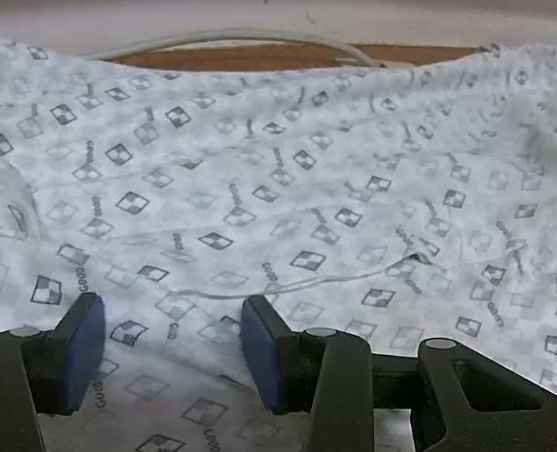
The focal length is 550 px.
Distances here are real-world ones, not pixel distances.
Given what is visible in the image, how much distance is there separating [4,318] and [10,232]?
0.122 feet

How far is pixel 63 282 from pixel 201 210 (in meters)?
0.062

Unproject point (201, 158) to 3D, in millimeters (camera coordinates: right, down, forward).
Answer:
(-33, -28, 231)

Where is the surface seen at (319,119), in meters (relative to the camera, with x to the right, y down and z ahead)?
(0.021, -0.053, 0.272)

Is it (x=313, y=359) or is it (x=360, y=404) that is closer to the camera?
(x=360, y=404)

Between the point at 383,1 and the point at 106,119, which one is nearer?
the point at 106,119

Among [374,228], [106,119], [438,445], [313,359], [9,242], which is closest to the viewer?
[438,445]

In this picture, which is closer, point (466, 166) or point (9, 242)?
point (9, 242)

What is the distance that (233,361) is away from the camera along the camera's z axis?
0.151 metres

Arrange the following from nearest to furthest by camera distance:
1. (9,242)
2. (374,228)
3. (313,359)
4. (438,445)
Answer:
(438,445)
(313,359)
(9,242)
(374,228)

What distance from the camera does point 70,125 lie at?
0.232m

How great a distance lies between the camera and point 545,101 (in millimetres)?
346

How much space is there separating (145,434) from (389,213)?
0.130m

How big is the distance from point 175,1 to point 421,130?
18.0 centimetres

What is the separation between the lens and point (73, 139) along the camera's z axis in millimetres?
225

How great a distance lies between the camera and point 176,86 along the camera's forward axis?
27.2 cm

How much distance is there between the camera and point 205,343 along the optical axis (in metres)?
0.154

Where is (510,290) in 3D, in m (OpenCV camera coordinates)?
(0.084, 0.024, 0.186)

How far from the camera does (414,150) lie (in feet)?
0.854

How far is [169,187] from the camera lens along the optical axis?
8.33 inches

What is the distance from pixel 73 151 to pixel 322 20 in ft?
0.798

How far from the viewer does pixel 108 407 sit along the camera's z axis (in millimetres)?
134

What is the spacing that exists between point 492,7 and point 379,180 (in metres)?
0.325
